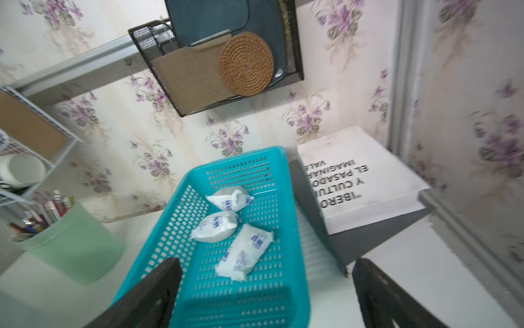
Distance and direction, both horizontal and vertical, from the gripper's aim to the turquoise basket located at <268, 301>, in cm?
right: 0.6, down: 22.4
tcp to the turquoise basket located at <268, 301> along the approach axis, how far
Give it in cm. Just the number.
10.6
